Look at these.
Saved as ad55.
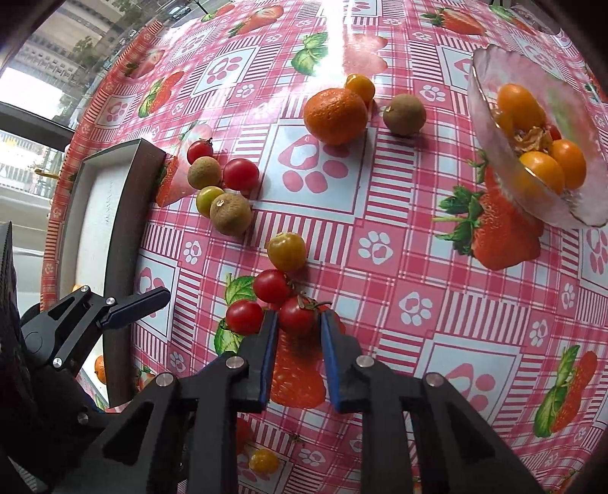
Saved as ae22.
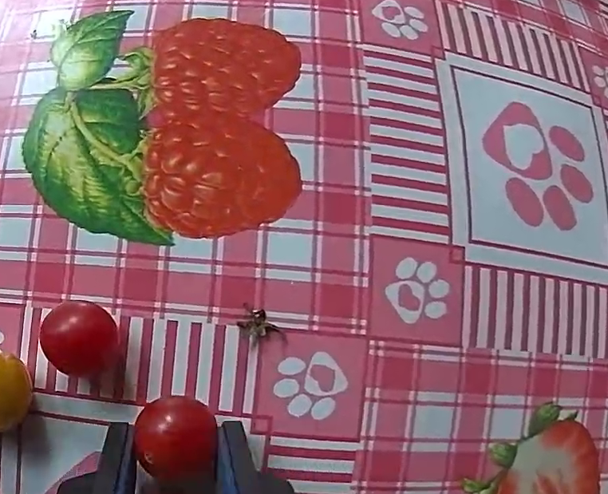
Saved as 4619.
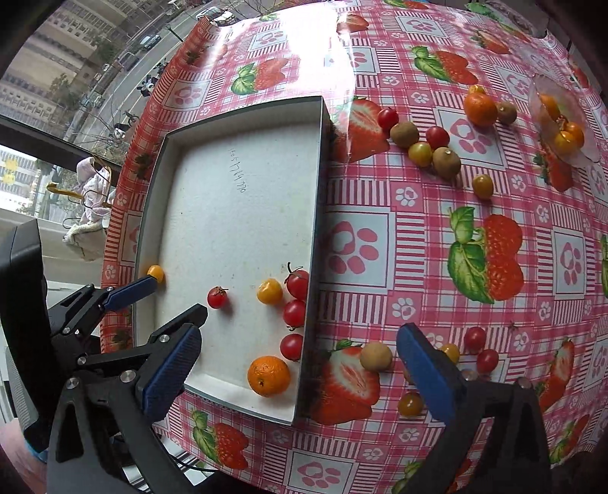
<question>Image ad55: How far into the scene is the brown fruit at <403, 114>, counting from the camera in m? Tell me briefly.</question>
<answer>It's roughly 0.104 m from the lens.</answer>
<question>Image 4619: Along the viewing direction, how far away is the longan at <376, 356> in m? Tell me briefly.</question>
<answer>It's roughly 0.163 m from the lens.</answer>
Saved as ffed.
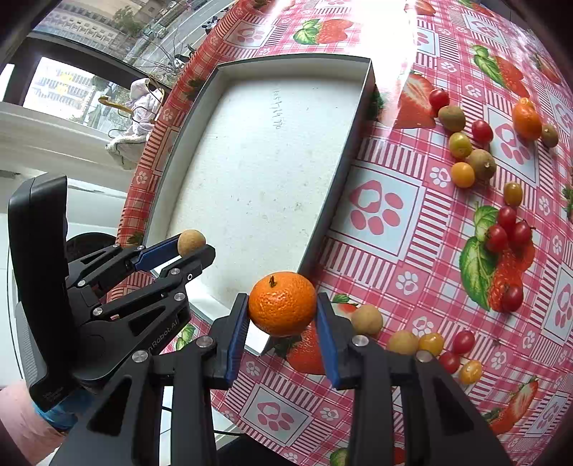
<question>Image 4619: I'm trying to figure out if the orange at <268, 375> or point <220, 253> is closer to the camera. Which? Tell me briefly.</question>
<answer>The orange at <268, 375>, it seems.</answer>
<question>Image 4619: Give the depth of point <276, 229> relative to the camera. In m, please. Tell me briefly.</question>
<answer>About 0.214 m.</answer>
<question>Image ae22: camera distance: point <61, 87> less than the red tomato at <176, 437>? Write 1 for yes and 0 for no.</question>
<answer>0</answer>
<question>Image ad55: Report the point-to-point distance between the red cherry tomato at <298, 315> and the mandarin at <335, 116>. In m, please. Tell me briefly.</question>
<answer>I'd say 0.108 m.</answer>
